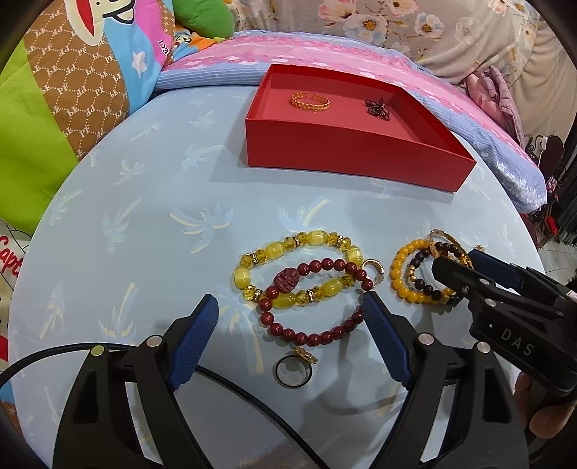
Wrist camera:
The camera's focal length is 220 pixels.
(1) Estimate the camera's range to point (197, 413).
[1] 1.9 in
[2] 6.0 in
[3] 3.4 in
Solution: 3
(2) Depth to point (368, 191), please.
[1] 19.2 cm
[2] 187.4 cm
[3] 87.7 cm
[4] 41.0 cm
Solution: 1
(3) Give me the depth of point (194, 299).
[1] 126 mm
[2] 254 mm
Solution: 1
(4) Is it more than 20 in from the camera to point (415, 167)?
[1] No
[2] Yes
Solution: 1
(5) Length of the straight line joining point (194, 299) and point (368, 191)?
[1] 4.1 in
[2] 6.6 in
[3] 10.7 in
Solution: 2
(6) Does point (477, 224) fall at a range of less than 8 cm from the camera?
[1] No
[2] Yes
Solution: 1
